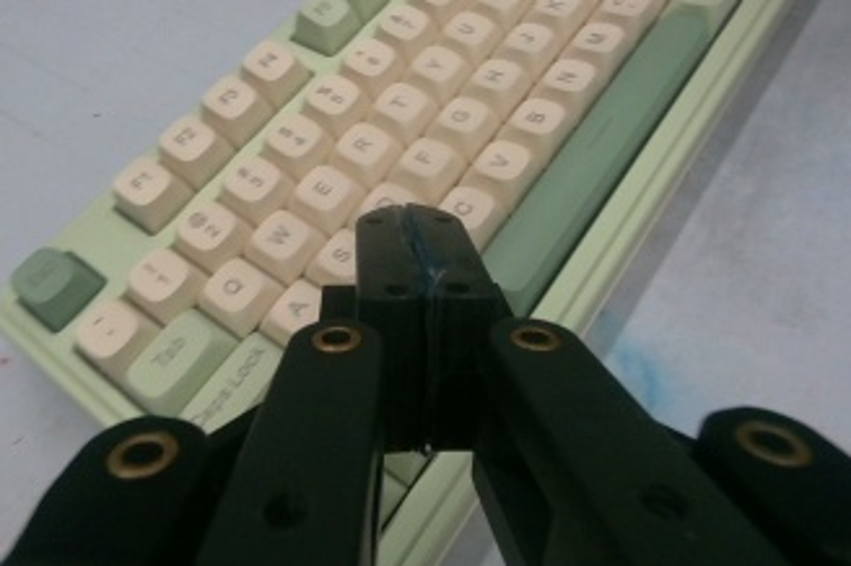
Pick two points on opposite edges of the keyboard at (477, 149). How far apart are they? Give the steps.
Real size ≈ 22.4 cm
Edge pixels: (10, 275), (742, 79)
Size in the image = √((742 - 10)² + (275 - 79)²) = 758 px
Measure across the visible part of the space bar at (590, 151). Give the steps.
Real size ≈ 1.7 cm
Edge pixels: (571, 138), (622, 173)
Size in the image = √((622 - 571)² + (173 - 138)²) = 62 px
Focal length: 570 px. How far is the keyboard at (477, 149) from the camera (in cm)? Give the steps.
Depth = focal length × real size / size in the image = 570 × 22.4 / 758 = 16.8 cm
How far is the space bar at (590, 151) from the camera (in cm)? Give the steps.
Depth = focal length × real size / size in the image = 570 × 1.7 / 62 = 15.6 cm
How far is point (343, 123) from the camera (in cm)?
17.1
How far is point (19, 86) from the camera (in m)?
0.266
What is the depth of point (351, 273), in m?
0.145
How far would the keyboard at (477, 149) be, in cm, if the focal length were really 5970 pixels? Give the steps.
Depth = focal length × real size / size in the image = 5970 × 22.4 / 758 = 176.4 cm
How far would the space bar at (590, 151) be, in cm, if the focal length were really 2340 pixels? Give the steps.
Depth = focal length × real size / size in the image = 2340 × 1.7 / 62 = 64.2 cm
